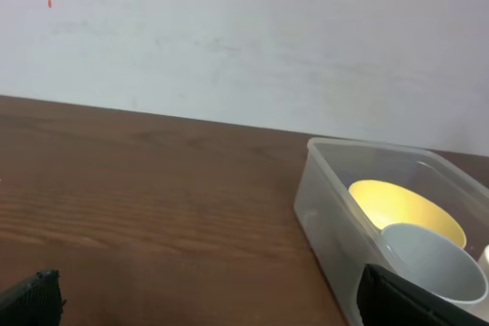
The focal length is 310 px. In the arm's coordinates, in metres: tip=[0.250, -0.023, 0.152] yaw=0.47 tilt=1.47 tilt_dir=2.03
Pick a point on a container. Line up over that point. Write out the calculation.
Container: pixel (326, 205)
Going straight down, the gripper lands: below the picture
Error right in the picture ≈ 0.145 m
Error up in the picture ≈ 0.191 m
Picture right, in the arm's axes = (cos(yaw), sin(yaw)) = (cos(0.47), sin(0.47)) = (0.892, 0.453)
Picture up, in the arm's axes = (-sin(yaw), cos(yaw)) = (-0.453, 0.892)
Move = error right · picture right + error up · picture up = 0.145 · (0.892, 0.453) + 0.191 · (-0.453, 0.892) = (0.043, 0.236) m
New position = tip + move = (0.250, -0.023) + (0.043, 0.236) = (0.293, 0.213) m
Length of the move = √(0.043² + 0.236²) = 0.240 m
Lined up already (within 0.02 m)? 0.240 ≥ 0.02, so no
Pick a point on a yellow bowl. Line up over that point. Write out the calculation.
Yellow bowl: pixel (403, 205)
Going straight down, the gripper lands: below the picture
Error right in the picture ≈ 0.255 m
Error up in the picture ≈ 0.227 m
Picture right, in the arm's axes = (cos(yaw), sin(yaw)) = (cos(0.47), sin(0.47)) = (0.892, 0.453)
Picture up, in the arm's axes = (-sin(yaw), cos(yaw)) = (-0.453, 0.892)
Move = error right · picture right + error up · picture up = 0.255 · (0.892, 0.453) + 0.227 · (-0.453, 0.892) = (0.125, 0.318) m
New position = tip + move = (0.250, -0.023) + (0.125, 0.318) = (0.375, 0.295) m
Length of the move = √(0.125² + 0.318²) = 0.342 m
Lined up already (within 0.02 m)? 0.342 ≥ 0.02, so no
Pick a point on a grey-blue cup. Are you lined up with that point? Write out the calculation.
Grey-blue cup: pixel (431, 264)
Going straight down, the gripper lands: below the picture
Error right in the picture ≈ 0.214 m
Error up in the picture ≈ 0.120 m
Picture right, in the arm's axes = (cos(yaw), sin(yaw)) = (cos(0.47), sin(0.47)) = (0.892, 0.453)
Picture up, in the arm's axes = (-sin(yaw), cos(yaw)) = (-0.453, 0.892)
Move = error right · picture right + error up · picture up = 0.214 · (0.892, 0.453) + 0.120 · (-0.453, 0.892) = (0.137, 0.204) m
New position = tip + move = (0.250, -0.023) + (0.137, 0.204) = (0.387, 0.181) m
Length of the move = √(0.137² + 0.204²) = 0.246 m
Lined up (within 0.02 m)? 0.246 ≥ 0.02, so no
